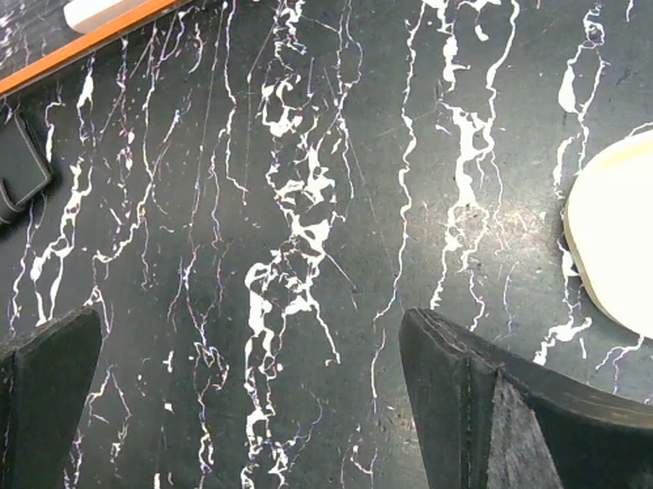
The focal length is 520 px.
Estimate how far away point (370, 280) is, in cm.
33.7
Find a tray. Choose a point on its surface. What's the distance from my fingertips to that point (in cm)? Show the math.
Where the fingertips would meet: at (249, 316), depth ≈ 14.9 cm
Tray: at (630, 241), depth ≈ 27.7 cm
Forward = object depth − fingertip depth = 27.7 − 14.9 = 12.8 cm
Right of the fingertips ≈ 20.0 cm
Down from the fingertips ≈ -2.6 cm
Straight-line distance = √(forward² + right² + down²) = √(12.8² + 20.0² + (-2.6)²) = 23.9 cm
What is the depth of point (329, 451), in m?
0.34
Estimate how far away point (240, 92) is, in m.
0.38
